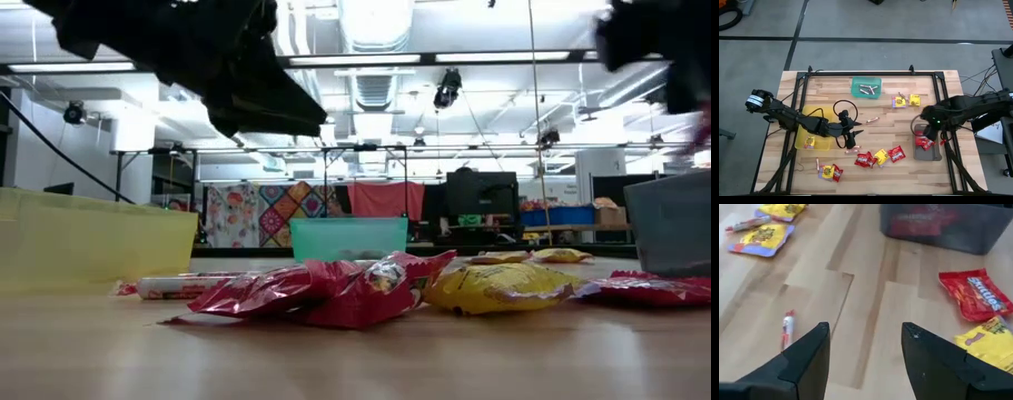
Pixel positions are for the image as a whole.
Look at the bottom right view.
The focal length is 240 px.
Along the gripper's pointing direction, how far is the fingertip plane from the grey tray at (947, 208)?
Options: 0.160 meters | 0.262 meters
0.262 meters
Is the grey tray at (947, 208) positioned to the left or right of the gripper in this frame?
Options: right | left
right
